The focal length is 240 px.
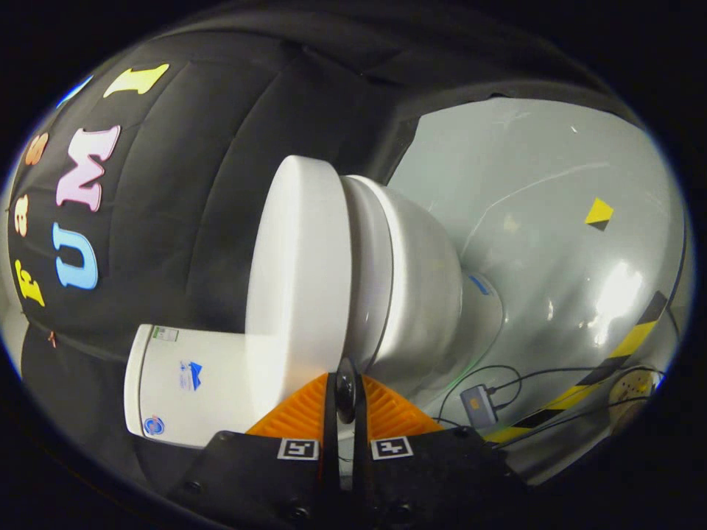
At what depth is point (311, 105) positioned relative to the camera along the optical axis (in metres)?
0.63

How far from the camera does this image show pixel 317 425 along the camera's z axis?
8.2 cm

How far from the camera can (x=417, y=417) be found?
0.09 meters

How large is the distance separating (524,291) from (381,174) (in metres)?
0.70

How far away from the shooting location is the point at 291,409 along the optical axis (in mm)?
93

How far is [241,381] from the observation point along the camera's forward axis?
39.2 cm

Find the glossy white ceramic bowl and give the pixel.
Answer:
(419, 288)

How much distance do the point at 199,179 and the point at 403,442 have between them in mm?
865

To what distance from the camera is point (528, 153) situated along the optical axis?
0.34 meters

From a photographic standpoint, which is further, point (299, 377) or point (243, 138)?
point (243, 138)

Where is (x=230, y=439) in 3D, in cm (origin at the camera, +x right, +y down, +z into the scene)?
(-4.4, 7.3, 5.6)

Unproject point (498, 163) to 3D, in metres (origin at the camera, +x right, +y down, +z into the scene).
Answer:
(0.319, -0.259, 0.415)

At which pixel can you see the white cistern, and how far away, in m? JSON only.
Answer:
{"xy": [192, 387], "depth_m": 0.336}

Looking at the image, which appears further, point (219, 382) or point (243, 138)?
point (243, 138)

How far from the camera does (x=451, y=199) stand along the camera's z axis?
53.0 cm

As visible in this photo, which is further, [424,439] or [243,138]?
[243,138]

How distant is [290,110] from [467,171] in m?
0.59

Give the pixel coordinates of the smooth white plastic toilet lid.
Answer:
(298,288)

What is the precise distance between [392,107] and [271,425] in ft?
3.33

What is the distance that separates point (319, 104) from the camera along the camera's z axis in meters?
0.64
